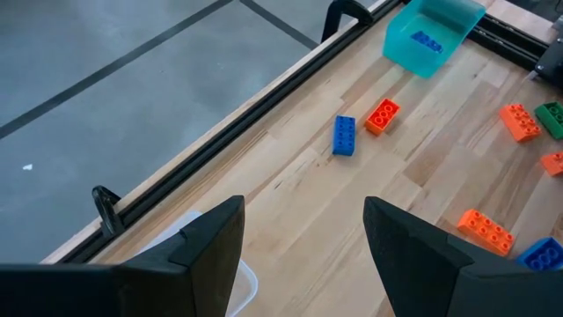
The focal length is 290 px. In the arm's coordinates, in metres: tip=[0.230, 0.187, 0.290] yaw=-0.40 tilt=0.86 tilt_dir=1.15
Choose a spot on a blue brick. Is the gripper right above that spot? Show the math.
Blue brick: pixel (345, 122)
Where the gripper would land: (287, 287)
Gap right in the image ≈ 0.096 m
Gap up in the image ≈ 0.245 m
Image right, in the arm's axes = (cos(yaw), sin(yaw)) = (cos(-0.40), sin(-0.40)) = (0.921, -0.389)
Image up, in the arm's axes = (-sin(yaw), cos(yaw)) = (0.389, 0.921)
Move = gap right × image right + gap up × image up = 0.096 × (0.921, -0.389) + 0.245 × (0.389, 0.921) = (0.184, 0.188) m
New position = tip + move = (0.230, 0.187) + (0.184, 0.188) = (0.414, 0.375) m
Length of the move = √(0.184² + 0.188²) = 0.263 m
Lined up (within 0.02 m)? 0.263 ≥ 0.02, so no
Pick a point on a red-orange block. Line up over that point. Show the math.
Red-orange block: pixel (489, 234)
Where the gripper would land: (287, 287)
Gap right in the image ≈ 0.281 m
Gap up in the image ≈ 0.063 m
Image right, in the arm's axes = (cos(yaw), sin(yaw)) = (cos(-0.40), sin(-0.40)) = (0.921, -0.389)
Image up, in the arm's axes = (-sin(yaw), cos(yaw)) = (0.389, 0.921)
Move = gap right × image right + gap up × image up = 0.281 × (0.921, -0.389) + 0.063 × (0.389, 0.921) = (0.283, -0.051) m
New position = tip + move = (0.230, 0.187) + (0.283, -0.051) = (0.513, 0.136) m
Length of the move = √(0.283² + (-0.051)²) = 0.288 m
Lined up before moving (within 0.02 m)? 0.288 ≥ 0.02, so no
